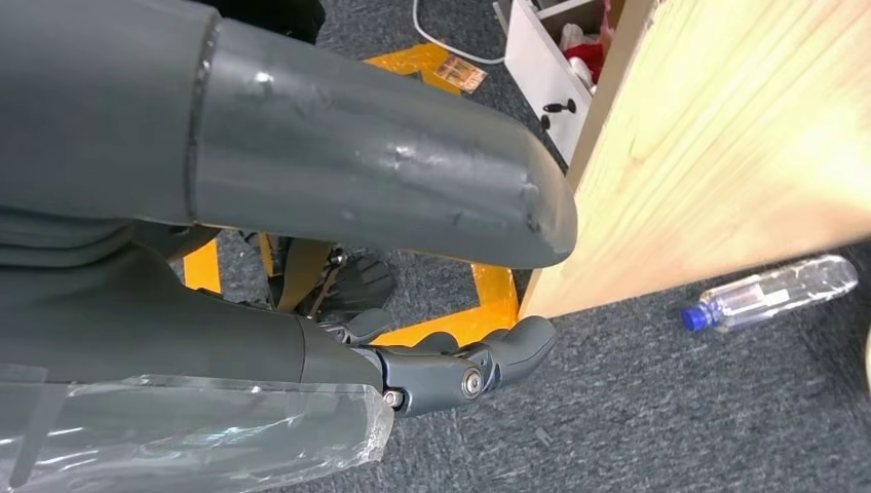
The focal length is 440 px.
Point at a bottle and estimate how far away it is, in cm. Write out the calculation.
Pixel: (815, 279)
Opposite edges: (683, 321), (854, 268)
Span in pixels = sqrt((854 - 683)**2 + (321 - 268)**2) = 179 px
Real span ~ 22.4 cm
Depth = focal length * real span / span in pixels = 440 * 22.4 / 179 = 55.1 cm
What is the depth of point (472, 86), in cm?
75.4
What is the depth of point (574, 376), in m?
0.595
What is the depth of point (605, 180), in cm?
22.4
